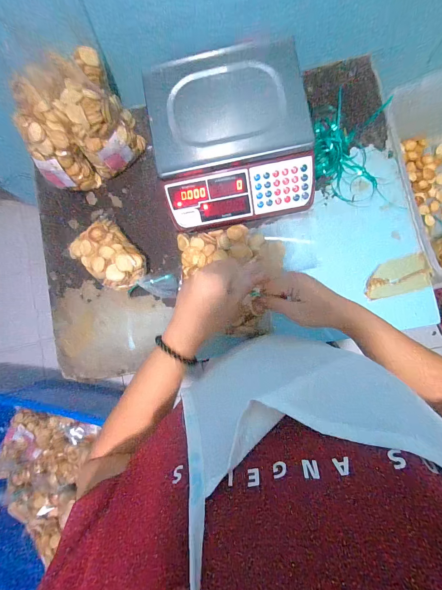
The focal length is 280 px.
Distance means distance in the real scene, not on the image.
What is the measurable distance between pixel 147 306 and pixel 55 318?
0.223m

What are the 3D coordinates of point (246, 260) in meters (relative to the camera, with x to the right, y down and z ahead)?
(0.053, -0.071, 0.569)

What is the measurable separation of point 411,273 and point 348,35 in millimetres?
537

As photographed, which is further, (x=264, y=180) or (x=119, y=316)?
(x=119, y=316)

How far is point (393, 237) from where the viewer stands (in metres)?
0.567

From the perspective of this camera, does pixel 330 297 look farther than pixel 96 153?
No

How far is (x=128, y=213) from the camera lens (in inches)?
24.83

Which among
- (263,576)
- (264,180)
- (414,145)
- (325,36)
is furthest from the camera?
(414,145)

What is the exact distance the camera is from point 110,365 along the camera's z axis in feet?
2.011

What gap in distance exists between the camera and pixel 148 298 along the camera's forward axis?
23.51 inches

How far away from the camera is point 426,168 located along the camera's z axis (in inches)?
31.84

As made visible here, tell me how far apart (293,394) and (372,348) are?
6.17 inches

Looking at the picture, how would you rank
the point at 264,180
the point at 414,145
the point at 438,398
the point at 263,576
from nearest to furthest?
the point at 263,576 < the point at 438,398 < the point at 264,180 < the point at 414,145

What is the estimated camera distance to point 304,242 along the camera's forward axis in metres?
0.587

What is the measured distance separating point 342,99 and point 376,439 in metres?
0.689

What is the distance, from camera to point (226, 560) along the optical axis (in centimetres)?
18.1

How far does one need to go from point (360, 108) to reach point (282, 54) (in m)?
0.209

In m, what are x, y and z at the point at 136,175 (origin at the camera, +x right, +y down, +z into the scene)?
(-0.193, -0.271, 0.628)

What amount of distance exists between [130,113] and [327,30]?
0.460 metres

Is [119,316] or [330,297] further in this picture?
[119,316]

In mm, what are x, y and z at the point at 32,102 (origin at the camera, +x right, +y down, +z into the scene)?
(-338, -345, 496)

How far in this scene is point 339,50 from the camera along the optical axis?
61.6 centimetres

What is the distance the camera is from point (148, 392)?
349 millimetres
